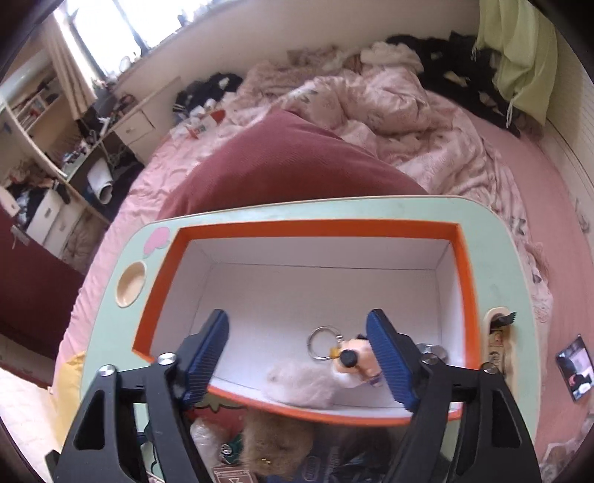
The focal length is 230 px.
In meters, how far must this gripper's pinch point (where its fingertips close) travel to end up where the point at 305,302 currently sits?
0.073

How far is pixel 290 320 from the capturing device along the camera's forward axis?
0.196 metres

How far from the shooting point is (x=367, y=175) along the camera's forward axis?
265 millimetres

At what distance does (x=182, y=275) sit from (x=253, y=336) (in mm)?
90

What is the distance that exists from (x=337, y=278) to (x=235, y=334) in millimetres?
109

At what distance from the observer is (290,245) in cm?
19.6

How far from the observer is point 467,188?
1.203 feet

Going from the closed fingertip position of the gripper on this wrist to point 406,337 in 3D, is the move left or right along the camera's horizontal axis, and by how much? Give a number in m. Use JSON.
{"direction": "right", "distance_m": 0.044}

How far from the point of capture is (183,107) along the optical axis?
3.417 ft

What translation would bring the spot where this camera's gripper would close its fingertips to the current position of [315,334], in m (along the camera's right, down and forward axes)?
(0.015, 0.032, 0.054)

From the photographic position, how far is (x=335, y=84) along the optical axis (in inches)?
17.29

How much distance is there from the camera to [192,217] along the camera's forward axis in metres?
0.317

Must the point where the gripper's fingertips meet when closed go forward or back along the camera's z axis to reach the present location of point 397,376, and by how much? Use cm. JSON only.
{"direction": "back", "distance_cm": 5.9}

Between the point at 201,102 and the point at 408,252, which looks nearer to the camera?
the point at 408,252

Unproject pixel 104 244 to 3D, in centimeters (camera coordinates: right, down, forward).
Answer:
(-84.1, -3.8, 74.3)

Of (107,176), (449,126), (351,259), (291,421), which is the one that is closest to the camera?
(291,421)

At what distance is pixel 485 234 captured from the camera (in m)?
0.185

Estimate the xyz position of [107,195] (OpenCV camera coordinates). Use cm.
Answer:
(-134.6, -41.0, 118.6)

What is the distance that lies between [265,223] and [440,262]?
0.151m

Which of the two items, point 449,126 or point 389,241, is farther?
point 449,126

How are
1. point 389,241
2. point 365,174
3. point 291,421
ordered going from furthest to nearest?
point 365,174 → point 389,241 → point 291,421

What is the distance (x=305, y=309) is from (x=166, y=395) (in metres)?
0.154

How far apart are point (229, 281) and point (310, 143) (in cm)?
21.5

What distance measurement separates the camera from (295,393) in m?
0.126

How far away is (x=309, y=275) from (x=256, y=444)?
0.152 m

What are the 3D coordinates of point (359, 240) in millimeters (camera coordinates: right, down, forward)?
(49, -10, 174)

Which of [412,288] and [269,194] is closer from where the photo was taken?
[412,288]
